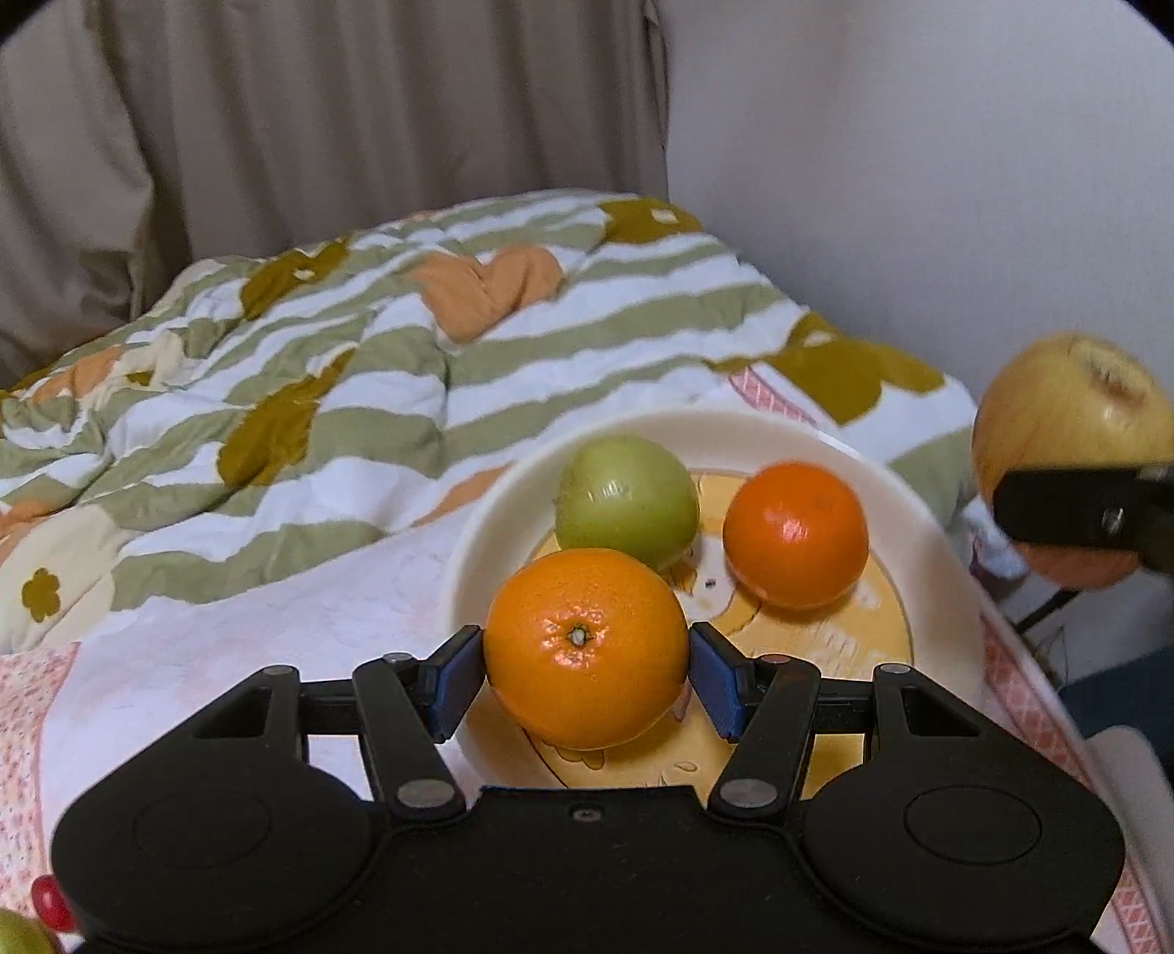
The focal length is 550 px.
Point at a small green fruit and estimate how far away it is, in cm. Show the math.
Pixel: (625, 494)
Edges: (560, 482), (698, 516)
Span in pixels = sqrt((698 - 560)**2 + (516 - 482)**2) = 142 px
True span ~ 5.3 cm
Distance from the camera = focal length * true span / span in pixels = 550 * 5.3 / 142 = 20.5 cm
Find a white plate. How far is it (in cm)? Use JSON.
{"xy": [511, 521], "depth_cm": 21.4}
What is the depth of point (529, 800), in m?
0.062
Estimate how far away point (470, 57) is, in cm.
84.5
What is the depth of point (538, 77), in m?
0.948
